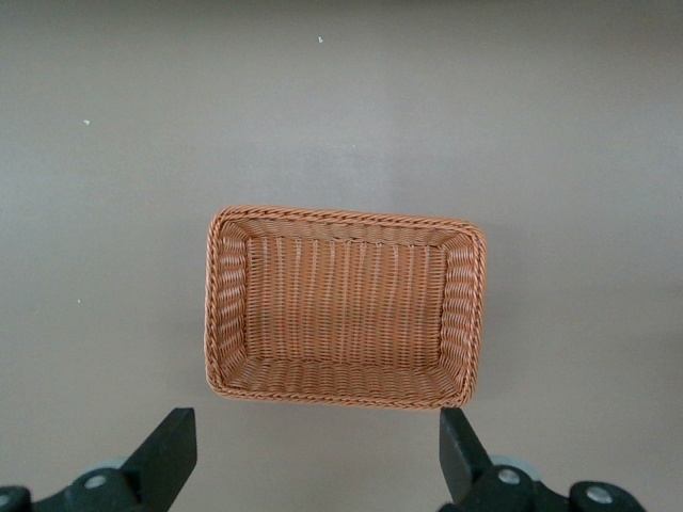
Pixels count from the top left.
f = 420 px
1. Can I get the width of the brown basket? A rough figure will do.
9 in.
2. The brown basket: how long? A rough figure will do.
13 in.
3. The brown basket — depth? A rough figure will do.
22 in.
